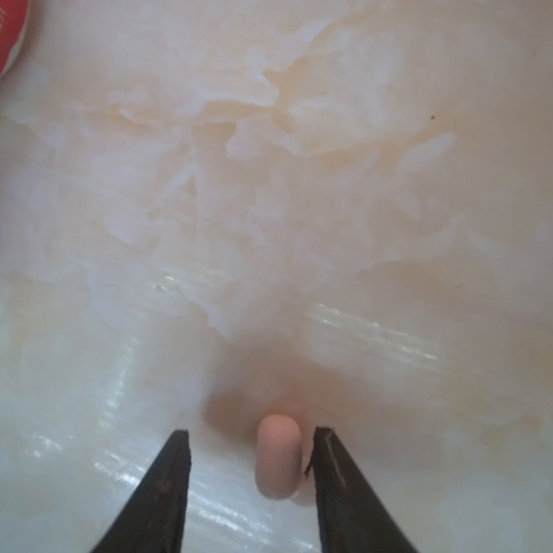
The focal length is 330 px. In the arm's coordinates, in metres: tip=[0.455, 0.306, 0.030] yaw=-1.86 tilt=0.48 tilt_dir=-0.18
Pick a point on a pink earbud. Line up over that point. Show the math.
Pink earbud: at (278, 463)
Going straight down, the gripper lands at: (252, 432)
Gap right in the picture ≈ 0.008 m
Gap up in the picture ≈ -0.006 m
Picture right, in the arm's axes = (cos(yaw), sin(yaw)) = (cos(-1.86), sin(-1.86)) = (-0.285, -0.958)
Picture up, in the arm's axes = (-sin(yaw), cos(yaw)) = (0.958, -0.285)
Move = gap right * picture right + gap up * picture up = 0.008 * (-0.285, -0.958) + (-0.006) * (0.958, -0.285) = (-0.008, -0.006) m
Target = tip + move = (0.455, 0.306) + (-0.008, -0.006) = (0.447, 0.300) m
Length of the move = sqrt((-0.008)^2 + (-0.006)^2) = 0.010 m
Lined up before the move (within 0.02 m)? 0.010 < 0.02, so yes
